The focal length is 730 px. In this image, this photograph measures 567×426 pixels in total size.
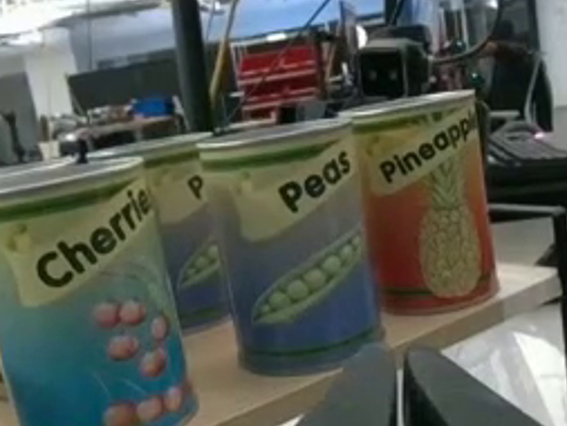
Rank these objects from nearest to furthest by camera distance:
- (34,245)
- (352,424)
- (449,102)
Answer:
(352,424), (34,245), (449,102)

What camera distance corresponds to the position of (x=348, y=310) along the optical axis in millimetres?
298

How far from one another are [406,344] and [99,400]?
0.131 meters

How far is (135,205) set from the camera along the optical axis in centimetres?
25.8

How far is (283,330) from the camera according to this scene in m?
0.294

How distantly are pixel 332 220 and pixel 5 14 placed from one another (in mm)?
5312

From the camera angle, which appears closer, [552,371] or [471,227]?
[471,227]

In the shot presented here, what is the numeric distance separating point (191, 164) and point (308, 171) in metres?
0.099

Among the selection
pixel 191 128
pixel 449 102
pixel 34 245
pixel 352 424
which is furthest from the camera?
pixel 191 128

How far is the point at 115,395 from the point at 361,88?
0.448 metres

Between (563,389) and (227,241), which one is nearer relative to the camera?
(227,241)

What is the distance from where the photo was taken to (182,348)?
275 mm

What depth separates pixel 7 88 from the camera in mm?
5098

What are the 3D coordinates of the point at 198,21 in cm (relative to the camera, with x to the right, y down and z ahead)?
(-14.0, -32.0, 124.8)

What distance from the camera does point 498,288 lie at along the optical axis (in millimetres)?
358

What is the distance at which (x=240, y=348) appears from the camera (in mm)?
315

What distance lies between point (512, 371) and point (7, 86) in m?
5.037

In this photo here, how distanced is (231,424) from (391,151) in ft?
0.462

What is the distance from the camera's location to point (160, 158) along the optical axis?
362 millimetres

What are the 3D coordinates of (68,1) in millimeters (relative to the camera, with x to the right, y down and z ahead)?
(-1438, -1419, 5057)

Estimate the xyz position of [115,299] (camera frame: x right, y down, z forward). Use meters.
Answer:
(-0.056, 0.029, 0.249)

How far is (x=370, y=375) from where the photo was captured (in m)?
0.091

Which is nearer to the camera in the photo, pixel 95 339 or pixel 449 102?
pixel 95 339
